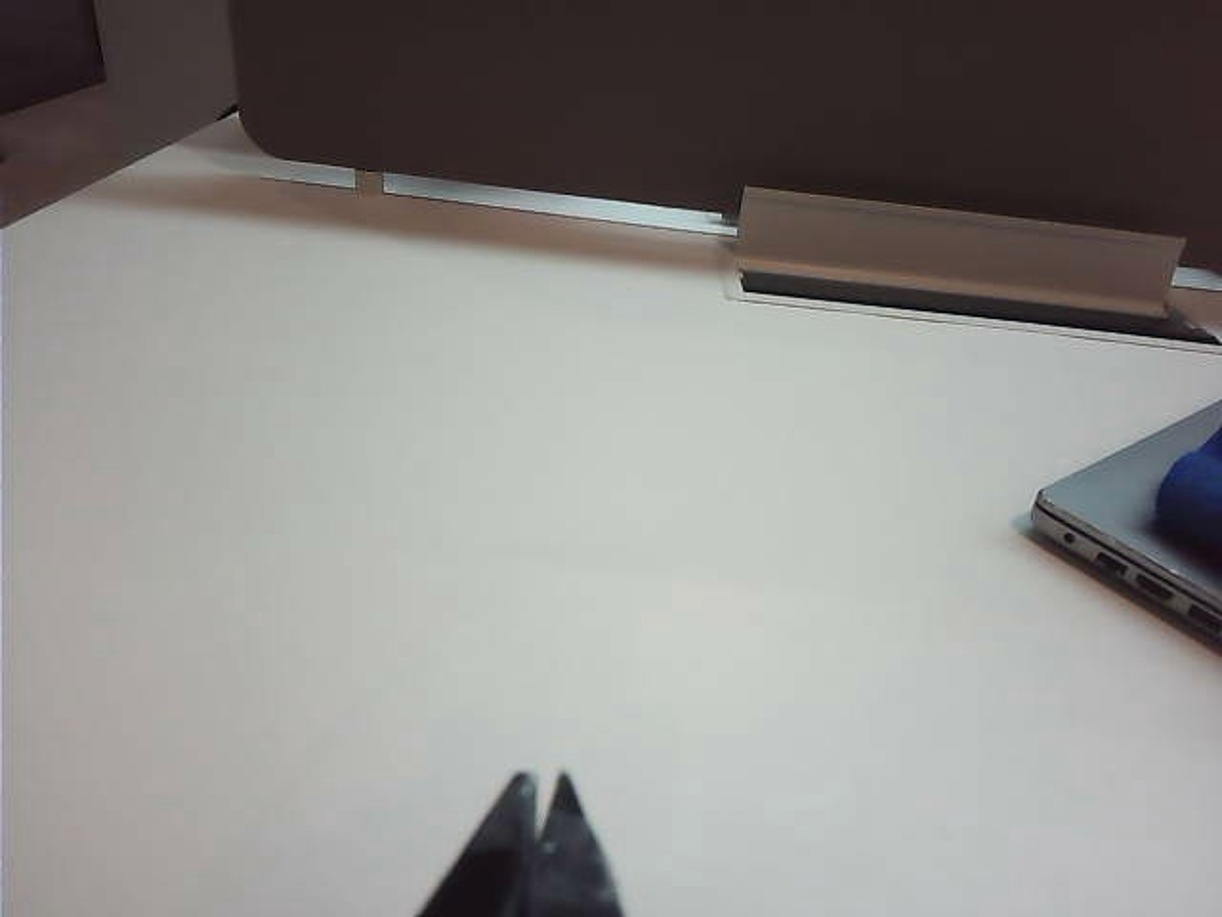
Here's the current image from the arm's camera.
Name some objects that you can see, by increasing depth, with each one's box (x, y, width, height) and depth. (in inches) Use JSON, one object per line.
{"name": "silver laptop", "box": [1031, 401, 191, 239], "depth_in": 15.7}
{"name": "dark desk divider panel", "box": [231, 0, 991, 267], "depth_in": 27.4}

